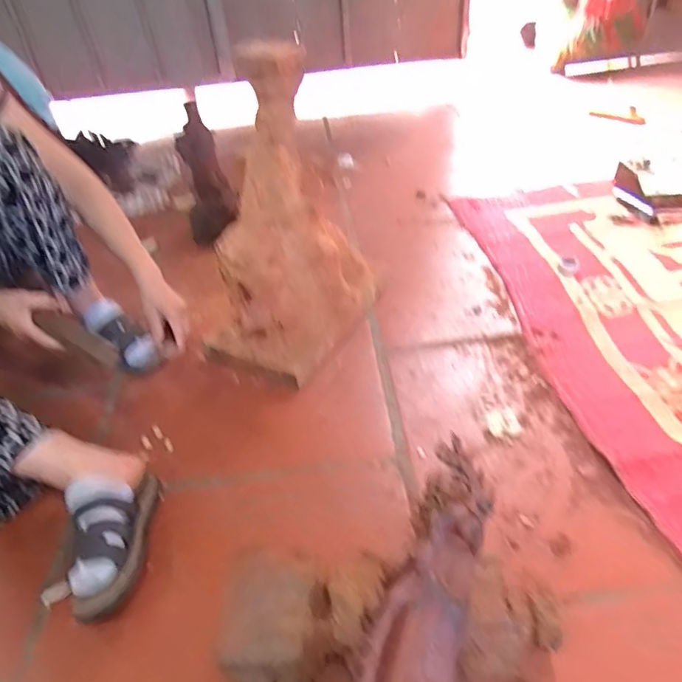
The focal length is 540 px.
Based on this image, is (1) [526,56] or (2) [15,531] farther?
(1) [526,56]

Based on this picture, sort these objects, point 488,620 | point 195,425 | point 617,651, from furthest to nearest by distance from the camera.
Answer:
point 195,425 > point 617,651 > point 488,620

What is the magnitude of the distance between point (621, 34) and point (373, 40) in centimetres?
97.1

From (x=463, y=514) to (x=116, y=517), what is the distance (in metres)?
0.465

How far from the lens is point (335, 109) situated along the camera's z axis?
7.077 feet

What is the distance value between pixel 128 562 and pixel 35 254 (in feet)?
1.818

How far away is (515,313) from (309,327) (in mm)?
427

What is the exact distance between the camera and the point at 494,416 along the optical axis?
0.903 meters

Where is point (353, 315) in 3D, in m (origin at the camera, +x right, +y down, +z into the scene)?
(0.025, -0.052, 1.096)

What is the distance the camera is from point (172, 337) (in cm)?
96.9

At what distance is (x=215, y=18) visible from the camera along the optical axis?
1992mm

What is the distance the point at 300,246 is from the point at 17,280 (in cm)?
55.7

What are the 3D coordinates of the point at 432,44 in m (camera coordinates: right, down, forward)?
(0.361, -1.165, 2.122)

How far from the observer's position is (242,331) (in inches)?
40.56

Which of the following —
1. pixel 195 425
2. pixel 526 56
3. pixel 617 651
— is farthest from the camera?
pixel 526 56

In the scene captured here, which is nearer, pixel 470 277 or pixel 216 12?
pixel 470 277

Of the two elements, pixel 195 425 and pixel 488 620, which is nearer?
pixel 488 620

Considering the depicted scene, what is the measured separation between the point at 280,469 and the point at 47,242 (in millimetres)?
532

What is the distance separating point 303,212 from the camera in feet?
3.069

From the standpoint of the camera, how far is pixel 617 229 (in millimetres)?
1318

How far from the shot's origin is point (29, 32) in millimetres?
2158

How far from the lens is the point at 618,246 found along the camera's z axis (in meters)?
1.263

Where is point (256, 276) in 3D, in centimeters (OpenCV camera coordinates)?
(-14.4, -11.0, 92.0)
